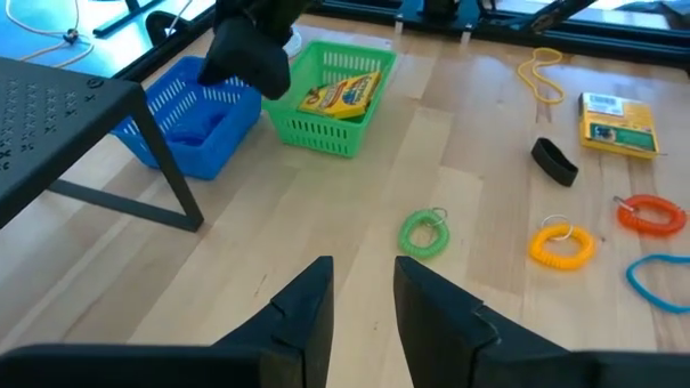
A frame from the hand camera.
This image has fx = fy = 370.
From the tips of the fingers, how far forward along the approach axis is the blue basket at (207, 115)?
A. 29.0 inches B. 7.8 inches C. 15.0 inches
C

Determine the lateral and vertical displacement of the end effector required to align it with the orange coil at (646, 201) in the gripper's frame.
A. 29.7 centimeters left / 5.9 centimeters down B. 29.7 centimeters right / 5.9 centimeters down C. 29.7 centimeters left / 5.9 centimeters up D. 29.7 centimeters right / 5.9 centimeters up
B

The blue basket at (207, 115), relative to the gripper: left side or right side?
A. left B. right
A

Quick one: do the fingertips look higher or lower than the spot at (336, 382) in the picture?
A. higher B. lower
A

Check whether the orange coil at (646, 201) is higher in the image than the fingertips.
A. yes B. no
A

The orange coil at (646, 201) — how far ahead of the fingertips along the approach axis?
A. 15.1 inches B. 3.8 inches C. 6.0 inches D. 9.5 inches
D

